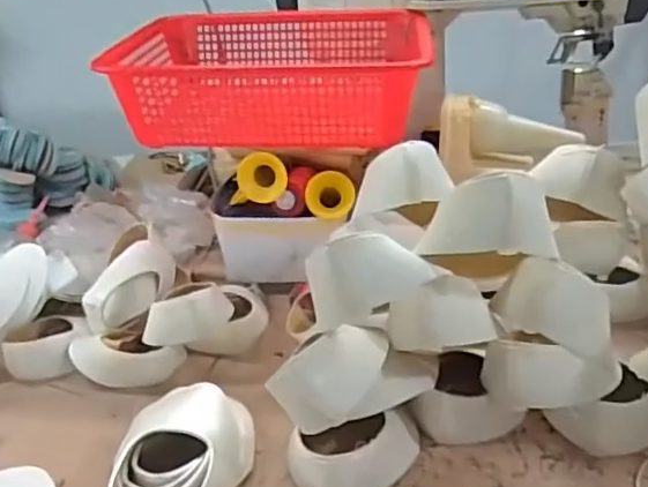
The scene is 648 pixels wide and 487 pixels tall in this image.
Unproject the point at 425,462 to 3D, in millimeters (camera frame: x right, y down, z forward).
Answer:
(92, 199, 596)

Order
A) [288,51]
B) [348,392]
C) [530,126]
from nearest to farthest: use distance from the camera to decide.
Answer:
[348,392] → [530,126] → [288,51]

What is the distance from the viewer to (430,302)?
0.533 metres

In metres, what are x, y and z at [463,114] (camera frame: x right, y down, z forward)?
(0.185, -0.171, 0.868)

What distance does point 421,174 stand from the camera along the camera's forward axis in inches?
26.96

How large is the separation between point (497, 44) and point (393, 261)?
72.79 inches

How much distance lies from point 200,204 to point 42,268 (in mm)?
231

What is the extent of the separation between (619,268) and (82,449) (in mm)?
622

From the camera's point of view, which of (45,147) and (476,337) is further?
(45,147)

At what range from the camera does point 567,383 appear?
0.558 metres

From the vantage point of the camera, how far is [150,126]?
2.743ft

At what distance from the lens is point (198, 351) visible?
2.533 feet

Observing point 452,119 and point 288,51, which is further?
point 288,51

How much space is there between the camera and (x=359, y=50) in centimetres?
100.7

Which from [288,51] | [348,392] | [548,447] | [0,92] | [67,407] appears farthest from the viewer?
[0,92]

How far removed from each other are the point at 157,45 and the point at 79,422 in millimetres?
561

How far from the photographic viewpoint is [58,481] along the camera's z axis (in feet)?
1.998

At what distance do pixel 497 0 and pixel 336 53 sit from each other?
25.0cm

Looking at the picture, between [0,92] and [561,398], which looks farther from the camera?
[0,92]

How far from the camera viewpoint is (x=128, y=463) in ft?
1.798

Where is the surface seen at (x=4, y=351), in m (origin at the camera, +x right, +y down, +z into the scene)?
(-0.367, 0.124, 0.749)

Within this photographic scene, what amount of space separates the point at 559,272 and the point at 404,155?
21.6cm

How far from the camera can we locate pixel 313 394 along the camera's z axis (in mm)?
503
